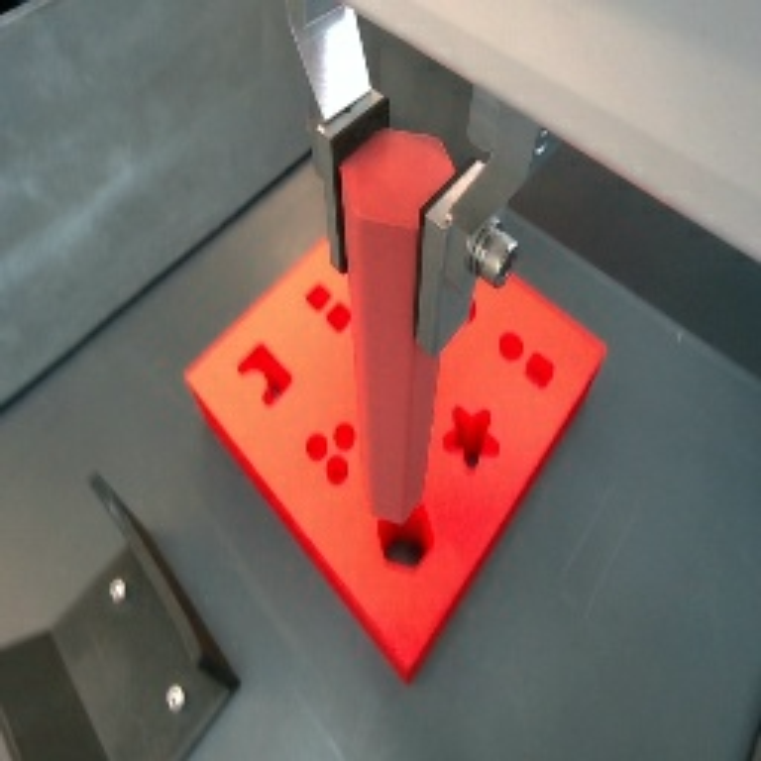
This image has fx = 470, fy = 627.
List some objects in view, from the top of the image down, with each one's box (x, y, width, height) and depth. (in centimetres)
red board with holes: [187, 244, 416, 437], 37.7 cm
black metal bracket: [0, 476, 238, 285], 30.2 cm

